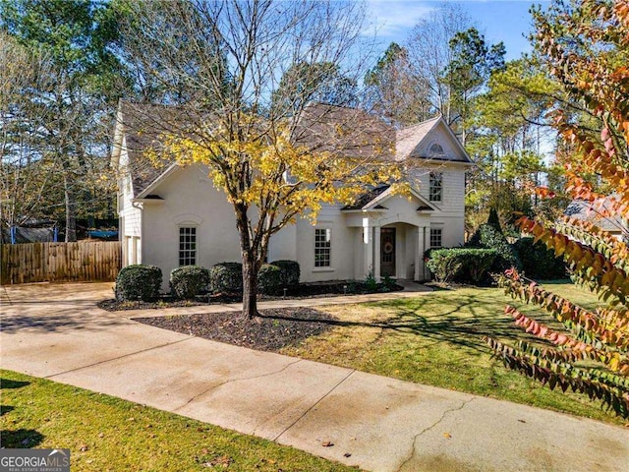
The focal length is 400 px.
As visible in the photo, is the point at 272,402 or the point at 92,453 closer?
the point at 92,453

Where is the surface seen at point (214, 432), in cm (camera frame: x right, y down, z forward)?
(-116, 229, 471)

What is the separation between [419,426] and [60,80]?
24.1 metres

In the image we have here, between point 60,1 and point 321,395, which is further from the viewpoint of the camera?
point 60,1

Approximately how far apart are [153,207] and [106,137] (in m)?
3.68

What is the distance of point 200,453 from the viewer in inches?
166

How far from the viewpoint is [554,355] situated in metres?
2.78

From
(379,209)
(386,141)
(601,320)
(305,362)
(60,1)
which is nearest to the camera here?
(601,320)

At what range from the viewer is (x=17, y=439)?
441 centimetres

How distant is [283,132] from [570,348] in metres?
7.11

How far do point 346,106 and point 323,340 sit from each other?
5.61 m

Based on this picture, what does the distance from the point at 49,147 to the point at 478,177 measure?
91.1ft

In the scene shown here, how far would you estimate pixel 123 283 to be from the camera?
40.4ft

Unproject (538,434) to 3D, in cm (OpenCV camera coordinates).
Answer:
(269, 238, 484)

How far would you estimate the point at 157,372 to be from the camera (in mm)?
6664

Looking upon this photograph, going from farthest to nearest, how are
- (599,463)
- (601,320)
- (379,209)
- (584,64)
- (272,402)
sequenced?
1. (379,209)
2. (272,402)
3. (599,463)
4. (584,64)
5. (601,320)

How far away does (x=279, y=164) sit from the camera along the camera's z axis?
8.84 metres

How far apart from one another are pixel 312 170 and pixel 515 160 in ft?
31.4

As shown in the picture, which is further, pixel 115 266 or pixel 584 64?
pixel 115 266

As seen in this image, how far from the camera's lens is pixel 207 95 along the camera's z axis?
9445 millimetres

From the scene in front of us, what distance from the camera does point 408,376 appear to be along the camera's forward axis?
6.72 meters

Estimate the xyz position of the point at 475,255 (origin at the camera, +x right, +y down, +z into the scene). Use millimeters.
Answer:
(6868, 819, 17234)

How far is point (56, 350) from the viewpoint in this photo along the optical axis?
7719 millimetres
